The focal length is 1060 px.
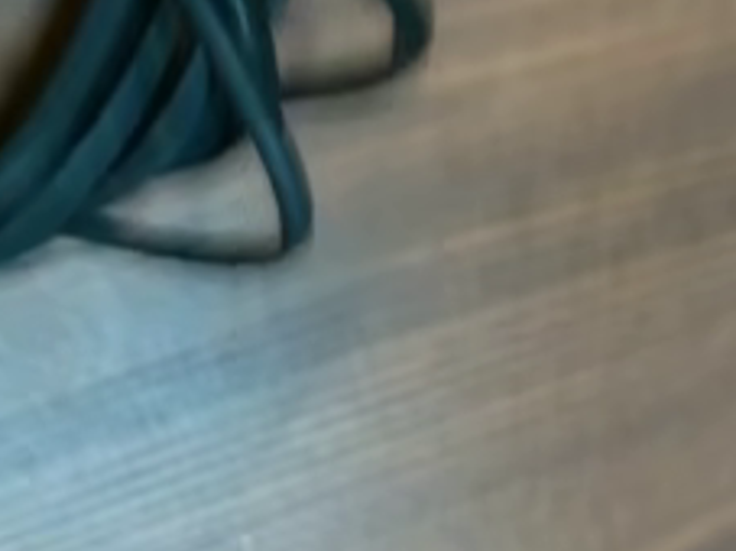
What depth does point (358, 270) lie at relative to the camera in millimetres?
170

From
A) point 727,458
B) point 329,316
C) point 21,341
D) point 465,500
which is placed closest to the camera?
point 21,341

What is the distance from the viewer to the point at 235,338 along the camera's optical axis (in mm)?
166

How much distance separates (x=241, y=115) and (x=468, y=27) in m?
0.037

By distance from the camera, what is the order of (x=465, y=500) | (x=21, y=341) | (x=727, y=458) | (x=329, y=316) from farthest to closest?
(x=727, y=458)
(x=465, y=500)
(x=329, y=316)
(x=21, y=341)

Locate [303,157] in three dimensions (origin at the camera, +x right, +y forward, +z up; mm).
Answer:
(-10, 156, 17)

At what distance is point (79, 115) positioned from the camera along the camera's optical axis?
5.41 inches

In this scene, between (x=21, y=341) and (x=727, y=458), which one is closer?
(x=21, y=341)

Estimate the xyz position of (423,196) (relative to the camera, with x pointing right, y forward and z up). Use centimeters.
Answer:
(0.8, 16.8, 1.2)

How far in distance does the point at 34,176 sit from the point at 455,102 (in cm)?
6.4

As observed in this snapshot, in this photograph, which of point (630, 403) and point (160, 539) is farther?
point (630, 403)

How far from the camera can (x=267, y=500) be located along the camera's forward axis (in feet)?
0.607

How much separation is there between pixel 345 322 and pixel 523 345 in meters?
0.037

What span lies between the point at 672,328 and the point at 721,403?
0.028 m

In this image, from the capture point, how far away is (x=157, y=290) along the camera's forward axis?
0.155m

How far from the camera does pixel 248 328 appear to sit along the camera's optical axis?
16.6cm

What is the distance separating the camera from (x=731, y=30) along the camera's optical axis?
180mm

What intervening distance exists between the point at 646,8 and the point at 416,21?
1.57 inches

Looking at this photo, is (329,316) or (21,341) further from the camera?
(329,316)

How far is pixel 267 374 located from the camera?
0.172m

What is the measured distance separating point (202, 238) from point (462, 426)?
68 millimetres

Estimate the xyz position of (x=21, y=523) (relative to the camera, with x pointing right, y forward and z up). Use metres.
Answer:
(-0.056, 0.165, -0.040)

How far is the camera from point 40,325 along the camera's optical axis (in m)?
0.150
